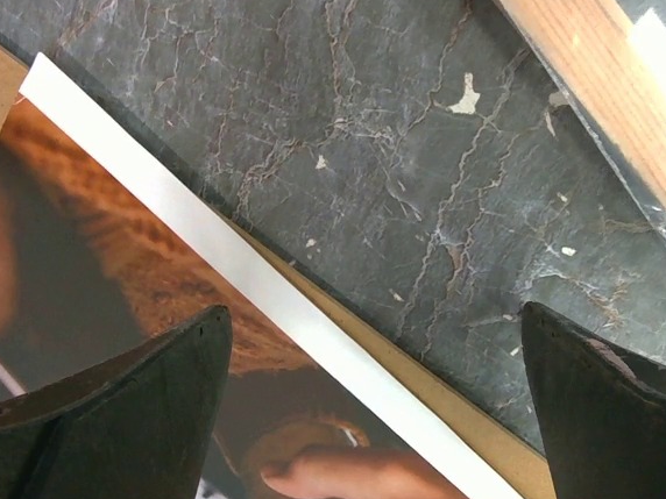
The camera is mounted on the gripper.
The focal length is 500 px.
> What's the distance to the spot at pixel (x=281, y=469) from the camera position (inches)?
Approx. 7.7in.
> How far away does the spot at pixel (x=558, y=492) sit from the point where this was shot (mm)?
Approx. 114mm.
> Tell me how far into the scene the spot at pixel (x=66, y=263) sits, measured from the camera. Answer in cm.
Approx. 19.1cm.
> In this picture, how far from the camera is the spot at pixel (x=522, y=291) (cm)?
Approx. 14.7cm.
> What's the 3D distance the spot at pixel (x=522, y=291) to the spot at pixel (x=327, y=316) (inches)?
Approx. 2.4in.
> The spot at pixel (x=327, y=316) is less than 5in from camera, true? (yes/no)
No.
